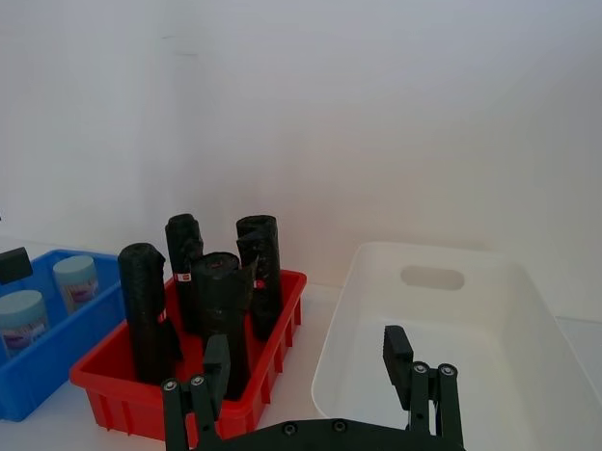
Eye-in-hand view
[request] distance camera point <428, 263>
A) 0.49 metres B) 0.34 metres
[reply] A)
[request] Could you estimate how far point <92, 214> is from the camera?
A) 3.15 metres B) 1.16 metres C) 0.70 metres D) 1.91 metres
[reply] C)
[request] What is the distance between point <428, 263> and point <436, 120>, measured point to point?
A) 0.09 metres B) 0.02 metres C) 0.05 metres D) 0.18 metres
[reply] D)
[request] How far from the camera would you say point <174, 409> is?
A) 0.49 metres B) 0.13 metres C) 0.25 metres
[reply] B)
